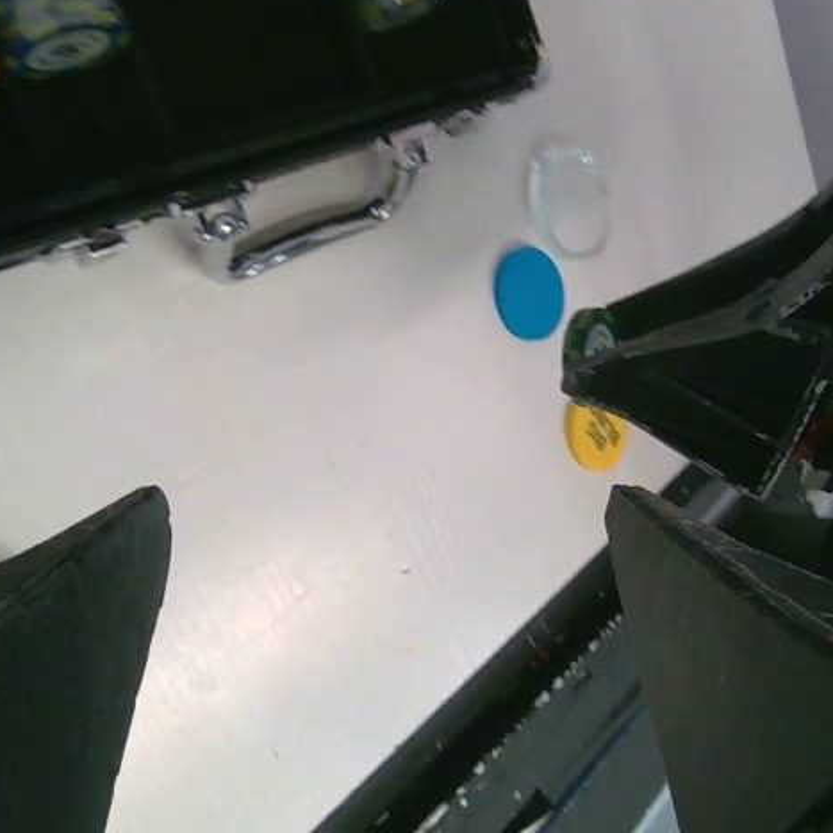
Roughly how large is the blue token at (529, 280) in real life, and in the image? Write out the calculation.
True span ≈ 5.0 cm
Endpoints: (529, 247), (529, 339)
Span in the image = 339 - 247 = 92 px
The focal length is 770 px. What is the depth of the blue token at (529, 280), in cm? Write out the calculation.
Distance = focal length * true span / span in the image = 770 * 5.0 / 92 = 41.8 cm
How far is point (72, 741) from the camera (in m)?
0.102
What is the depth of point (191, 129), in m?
0.267
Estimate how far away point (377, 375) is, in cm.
35.3
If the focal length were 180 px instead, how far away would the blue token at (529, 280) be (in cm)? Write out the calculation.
Distance = focal length * true span / span in the image = 180 * 5.0 / 92 = 9.8 cm
